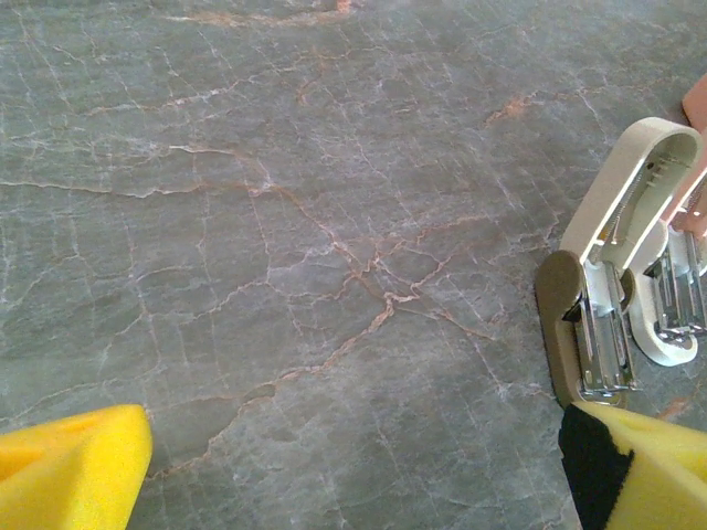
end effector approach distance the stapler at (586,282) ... 80 mm
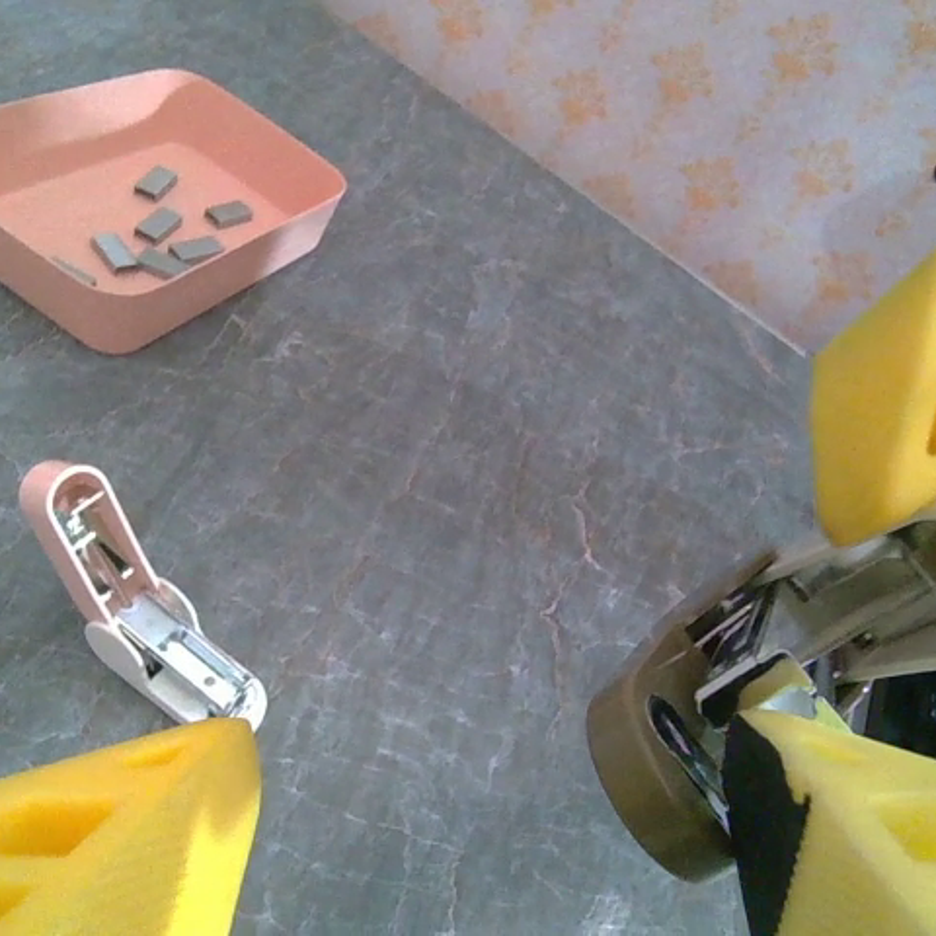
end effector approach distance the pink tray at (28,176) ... 349 mm
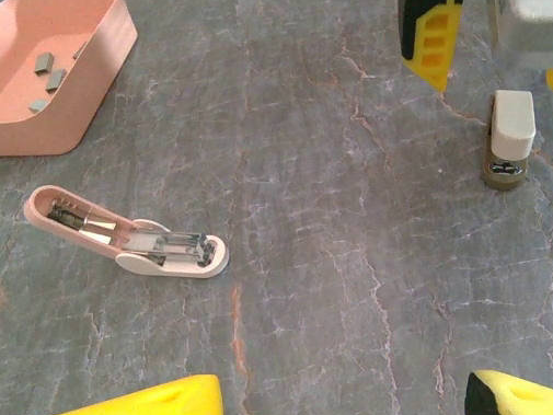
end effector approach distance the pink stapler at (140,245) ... 165 mm
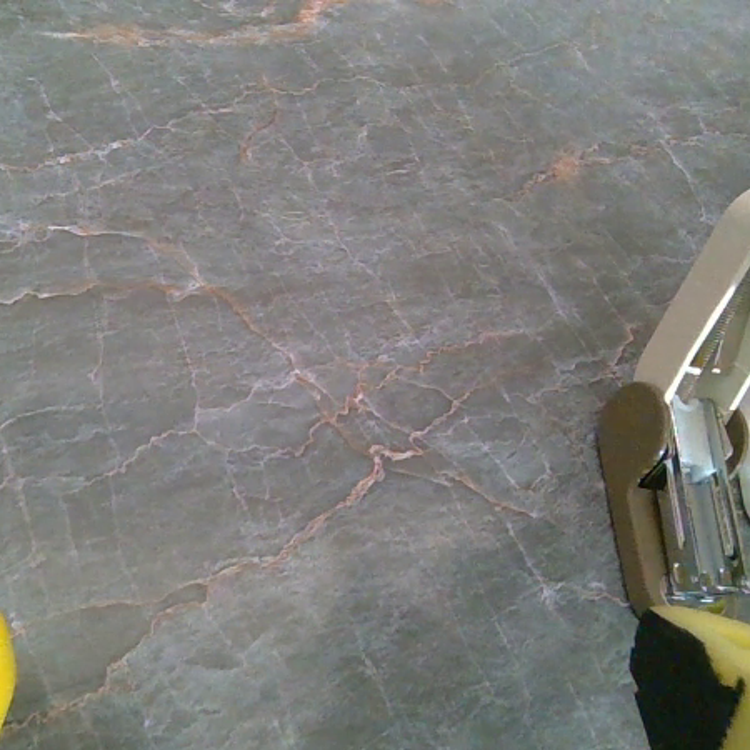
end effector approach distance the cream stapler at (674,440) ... 79 mm
